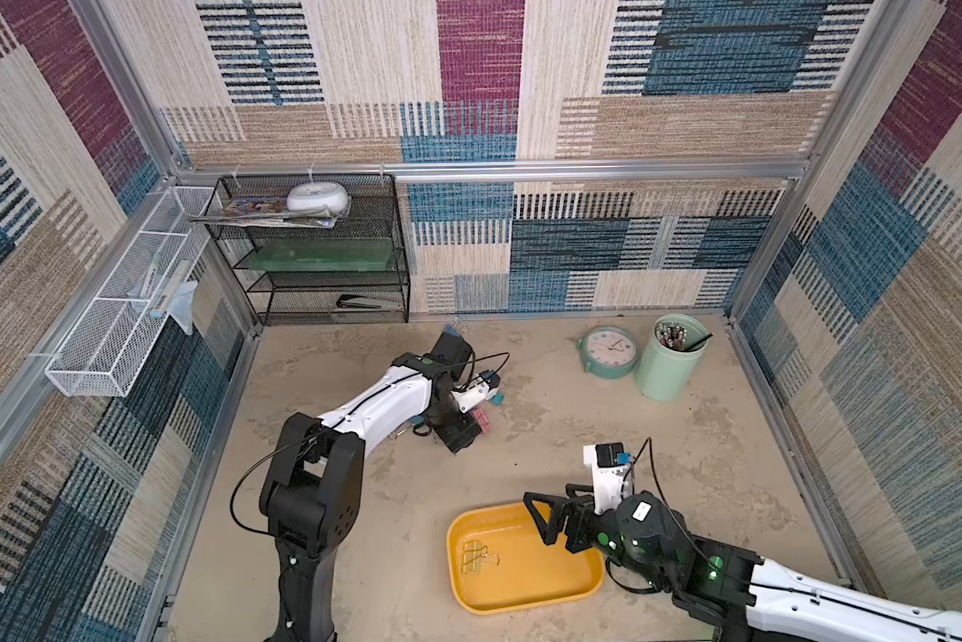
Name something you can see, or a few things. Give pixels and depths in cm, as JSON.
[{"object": "magazines on shelf top", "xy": [266, 210], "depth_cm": 93.3}, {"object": "pens in cup", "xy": [675, 337], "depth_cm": 95.1}, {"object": "mint green alarm clock", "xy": [604, 352], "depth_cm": 112.5}, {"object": "white round tape dispenser", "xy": [311, 198], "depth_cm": 91.0}, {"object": "mint green pen cup", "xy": [665, 374], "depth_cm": 103.3}, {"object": "black mesh desk shelf", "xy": [326, 249], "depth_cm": 109.3}]
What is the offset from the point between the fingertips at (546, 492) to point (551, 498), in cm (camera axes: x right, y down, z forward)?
-0.6, -1.5, -8.8
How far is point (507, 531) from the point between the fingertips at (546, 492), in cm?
17.6
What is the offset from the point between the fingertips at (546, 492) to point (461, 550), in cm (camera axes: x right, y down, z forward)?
-13.0, 12.7, 11.2
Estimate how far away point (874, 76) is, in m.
0.821
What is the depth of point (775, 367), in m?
1.125
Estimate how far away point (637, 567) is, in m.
0.614
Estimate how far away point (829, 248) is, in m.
0.939
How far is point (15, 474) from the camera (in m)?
0.626
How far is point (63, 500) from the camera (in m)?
0.702
